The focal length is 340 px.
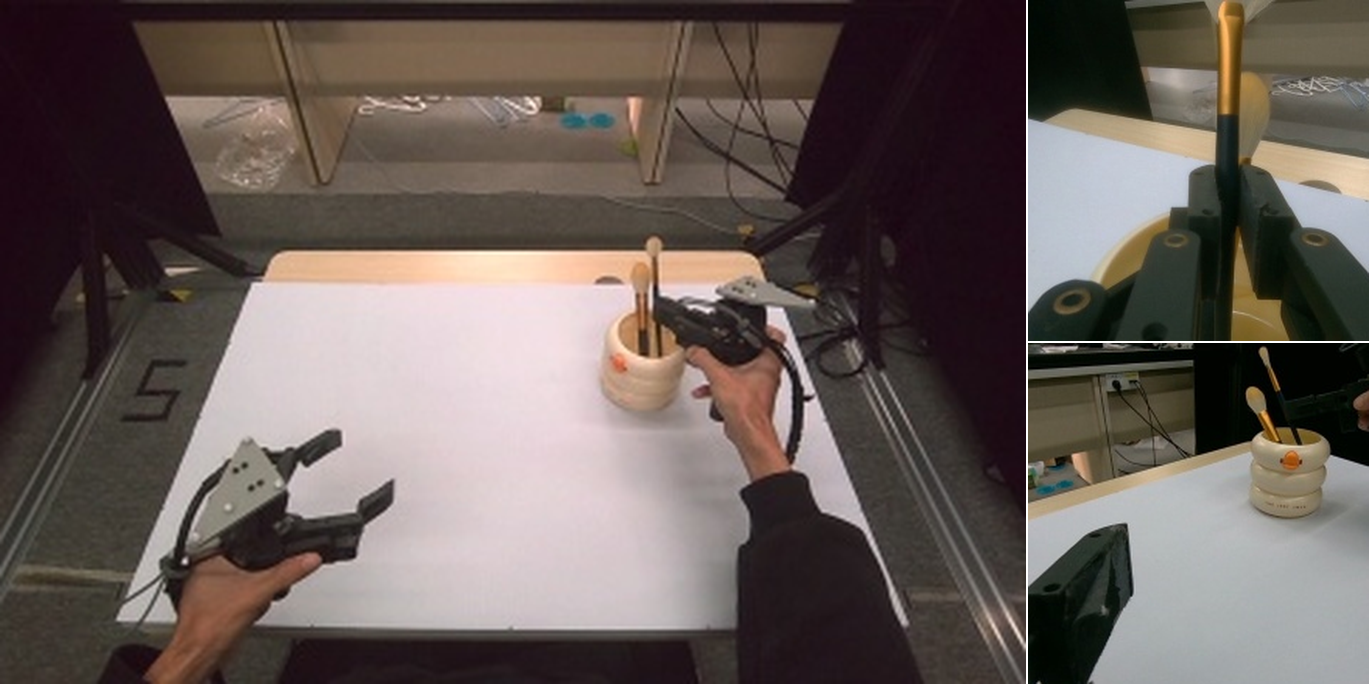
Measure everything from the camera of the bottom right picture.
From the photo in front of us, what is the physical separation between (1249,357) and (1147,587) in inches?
44.89

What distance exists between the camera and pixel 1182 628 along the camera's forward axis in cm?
28.9

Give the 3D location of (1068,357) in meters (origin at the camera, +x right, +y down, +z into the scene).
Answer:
(-0.405, -0.491, 1.110)

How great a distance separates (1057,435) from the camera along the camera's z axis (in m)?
1.483

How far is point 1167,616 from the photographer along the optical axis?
30.2 centimetres

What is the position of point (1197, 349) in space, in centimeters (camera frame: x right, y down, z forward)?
(-0.4, -58.8, 122.7)

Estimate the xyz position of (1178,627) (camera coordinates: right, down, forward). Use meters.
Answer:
(-0.017, 0.097, 0.290)

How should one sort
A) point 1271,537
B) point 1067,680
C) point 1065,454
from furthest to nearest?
point 1065,454, point 1271,537, point 1067,680

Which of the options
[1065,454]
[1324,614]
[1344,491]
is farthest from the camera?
[1065,454]

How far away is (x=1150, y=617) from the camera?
30.1 centimetres

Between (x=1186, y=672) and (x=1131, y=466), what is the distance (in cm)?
176.7

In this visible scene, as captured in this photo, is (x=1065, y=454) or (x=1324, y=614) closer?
(x=1324, y=614)

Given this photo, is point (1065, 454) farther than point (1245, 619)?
Yes

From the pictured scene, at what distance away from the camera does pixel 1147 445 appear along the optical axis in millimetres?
1910

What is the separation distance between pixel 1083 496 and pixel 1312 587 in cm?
38.9

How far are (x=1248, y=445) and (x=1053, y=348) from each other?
1096 mm

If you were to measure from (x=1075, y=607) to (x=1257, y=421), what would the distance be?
4.621 feet

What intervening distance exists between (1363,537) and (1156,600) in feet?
0.858

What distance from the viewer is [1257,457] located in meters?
0.424

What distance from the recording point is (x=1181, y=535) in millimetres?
418

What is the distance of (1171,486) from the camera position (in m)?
0.543

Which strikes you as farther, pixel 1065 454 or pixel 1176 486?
pixel 1065 454

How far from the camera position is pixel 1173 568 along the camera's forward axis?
0.361 meters
